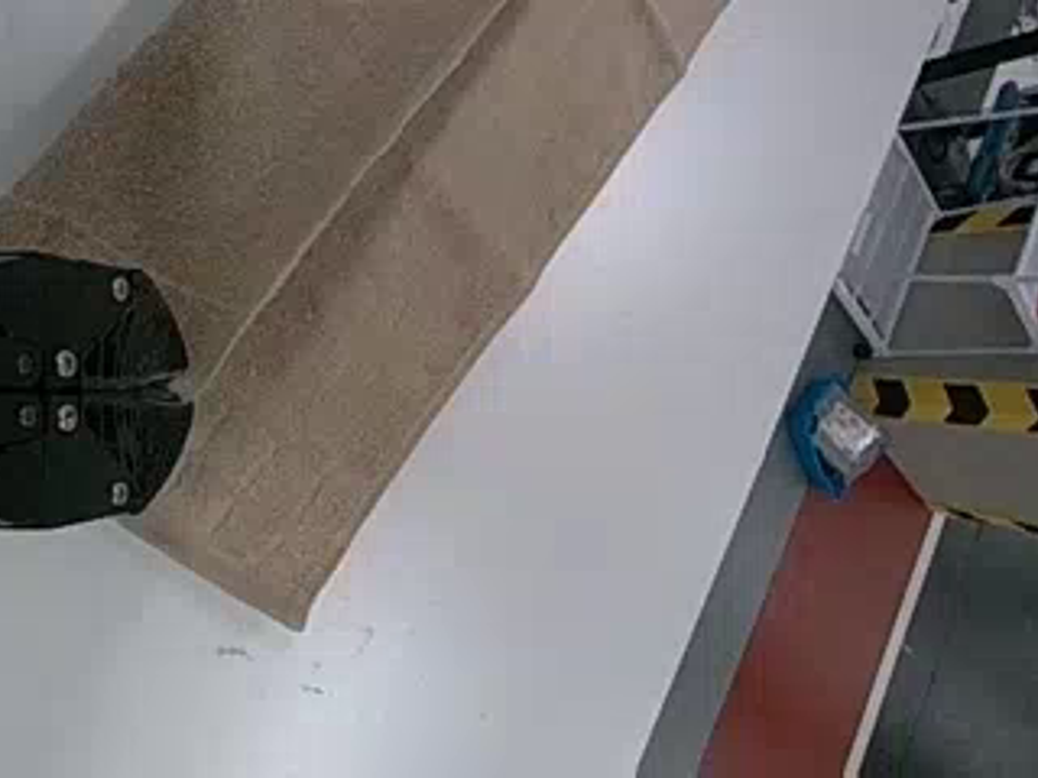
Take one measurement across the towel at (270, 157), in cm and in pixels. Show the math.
Real size ≈ 20.8 cm
Opposite edges: (127, 58), (503, 318)
Size in pixels = √((503 - 127)² + (318 - 58)²) = 457 px
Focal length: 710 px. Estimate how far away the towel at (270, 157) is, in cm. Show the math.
Depth = focal length · real size / size in pixels = 710 · 20.8 / 457 = 32.3 cm
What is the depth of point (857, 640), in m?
2.38
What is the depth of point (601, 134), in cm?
41.1
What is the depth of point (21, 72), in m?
0.26
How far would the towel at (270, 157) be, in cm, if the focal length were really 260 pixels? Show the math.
Depth = focal length · real size / size in pixels = 260 · 20.8 / 457 = 11.8 cm
